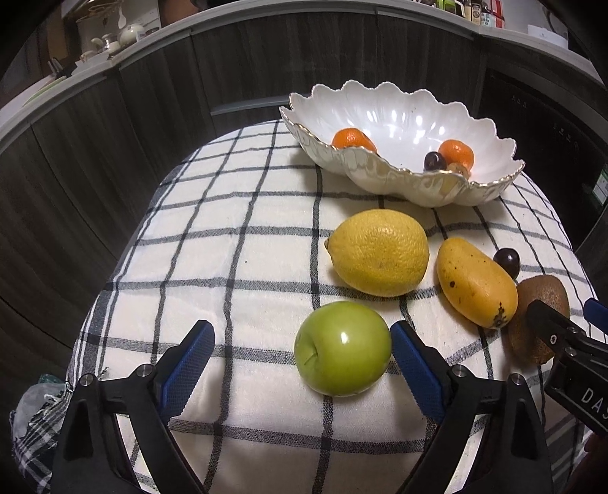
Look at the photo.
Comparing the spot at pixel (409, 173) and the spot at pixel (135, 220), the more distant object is the spot at pixel (135, 220).
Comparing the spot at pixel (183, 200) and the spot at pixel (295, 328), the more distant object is the spot at pixel (183, 200).
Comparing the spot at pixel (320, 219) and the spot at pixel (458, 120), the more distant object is the spot at pixel (458, 120).
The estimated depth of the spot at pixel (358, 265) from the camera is 4.9 in.
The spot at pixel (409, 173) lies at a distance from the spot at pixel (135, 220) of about 41.2 in.
